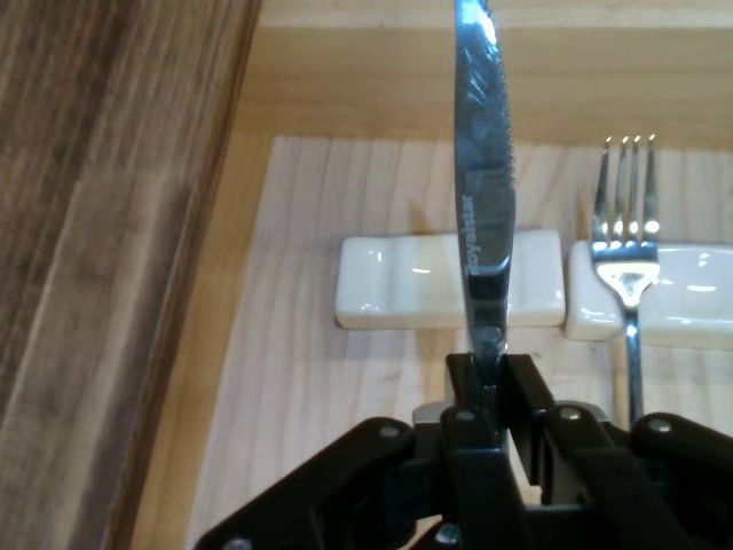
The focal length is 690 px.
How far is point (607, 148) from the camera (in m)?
0.333
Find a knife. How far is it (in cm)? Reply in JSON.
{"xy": [482, 182], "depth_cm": 16.1}
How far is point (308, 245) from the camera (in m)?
0.360
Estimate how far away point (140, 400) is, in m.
0.233
